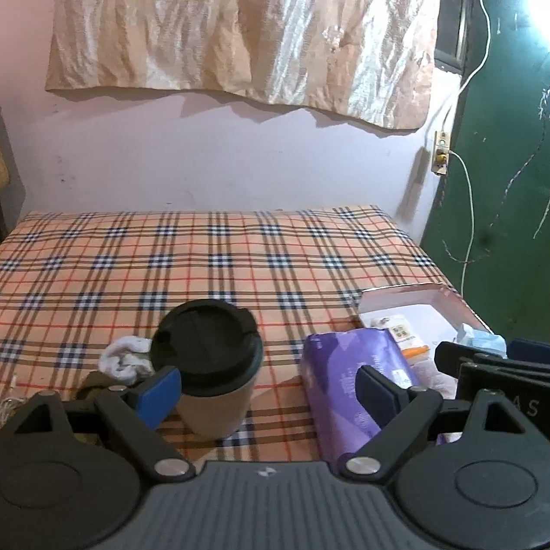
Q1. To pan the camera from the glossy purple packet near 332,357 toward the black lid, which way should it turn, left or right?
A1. left

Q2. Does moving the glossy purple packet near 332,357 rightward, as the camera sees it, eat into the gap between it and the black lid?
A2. no

